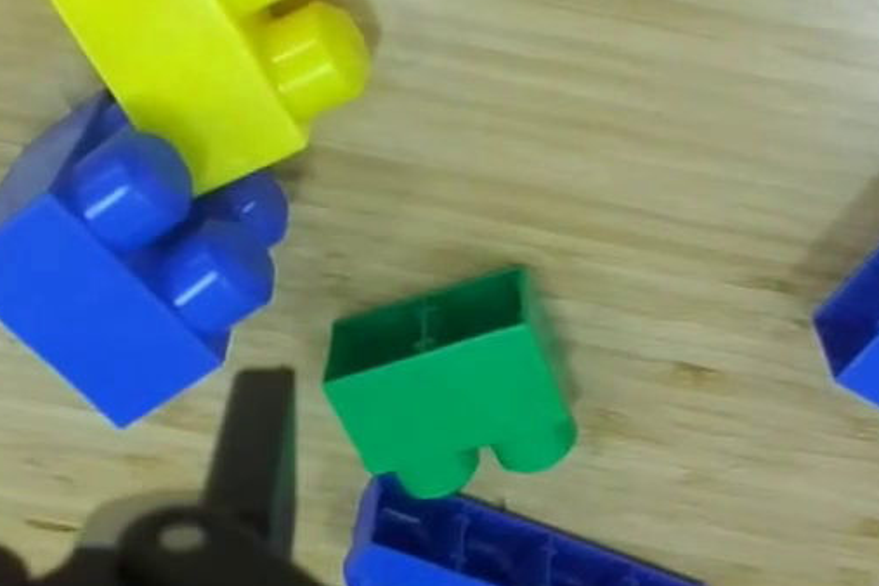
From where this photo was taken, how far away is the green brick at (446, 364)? 35.2 cm
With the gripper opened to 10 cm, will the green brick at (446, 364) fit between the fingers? yep
